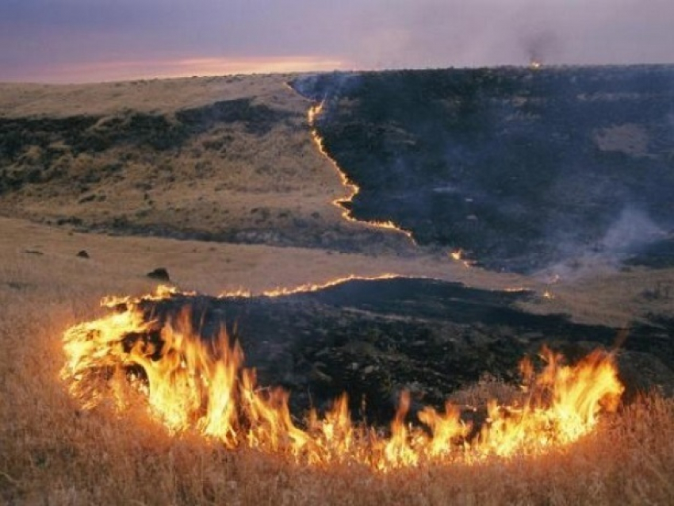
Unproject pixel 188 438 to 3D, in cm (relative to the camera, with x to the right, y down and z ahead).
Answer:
(-139, 173, 705)

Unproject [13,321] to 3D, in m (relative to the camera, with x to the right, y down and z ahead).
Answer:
(-4.66, 0.99, 10.88)

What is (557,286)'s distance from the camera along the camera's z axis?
23984 millimetres

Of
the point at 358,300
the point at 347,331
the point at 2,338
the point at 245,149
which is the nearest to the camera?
the point at 2,338

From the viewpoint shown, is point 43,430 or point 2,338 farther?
point 2,338

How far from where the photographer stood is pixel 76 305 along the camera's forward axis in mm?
12641

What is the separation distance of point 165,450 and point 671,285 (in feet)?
67.2

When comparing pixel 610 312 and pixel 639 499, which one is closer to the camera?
pixel 639 499

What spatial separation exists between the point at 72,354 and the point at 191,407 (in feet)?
8.75

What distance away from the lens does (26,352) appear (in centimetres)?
943

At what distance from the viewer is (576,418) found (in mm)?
8016

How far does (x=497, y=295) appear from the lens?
21.8 m

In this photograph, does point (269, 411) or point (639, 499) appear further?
point (269, 411)

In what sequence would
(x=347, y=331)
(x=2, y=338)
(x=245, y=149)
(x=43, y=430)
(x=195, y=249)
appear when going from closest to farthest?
(x=43, y=430) → (x=2, y=338) → (x=347, y=331) → (x=195, y=249) → (x=245, y=149)

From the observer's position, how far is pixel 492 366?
1149 cm

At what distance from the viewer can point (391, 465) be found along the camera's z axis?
6.71 meters

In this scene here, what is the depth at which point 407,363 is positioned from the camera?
36.2 feet

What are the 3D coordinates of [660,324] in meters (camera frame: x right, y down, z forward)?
(8.30, 1.84, 19.42)

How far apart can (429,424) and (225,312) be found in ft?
17.6

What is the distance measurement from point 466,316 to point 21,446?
1335 centimetres

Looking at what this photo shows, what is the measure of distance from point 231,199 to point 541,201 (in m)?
14.6

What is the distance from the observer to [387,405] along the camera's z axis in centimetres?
915

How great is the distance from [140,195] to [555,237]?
2047cm
